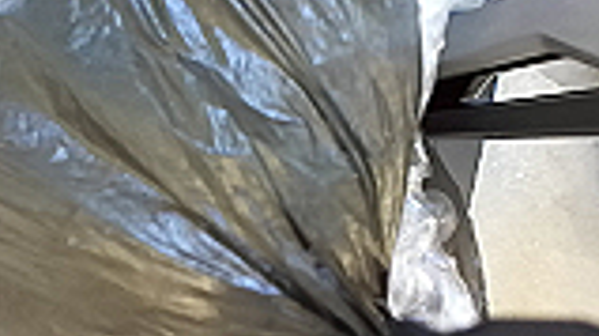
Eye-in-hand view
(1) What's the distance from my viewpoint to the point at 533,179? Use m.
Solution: Around 1.048 meters.
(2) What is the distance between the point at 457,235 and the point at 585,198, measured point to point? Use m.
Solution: Around 1.274 meters.
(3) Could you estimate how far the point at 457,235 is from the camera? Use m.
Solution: Around 0.188 meters.
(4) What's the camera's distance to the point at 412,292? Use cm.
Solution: Around 14.2 centimeters.
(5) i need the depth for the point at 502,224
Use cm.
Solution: Around 101.2 centimeters.
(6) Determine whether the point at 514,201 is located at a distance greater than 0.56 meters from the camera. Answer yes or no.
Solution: Yes.
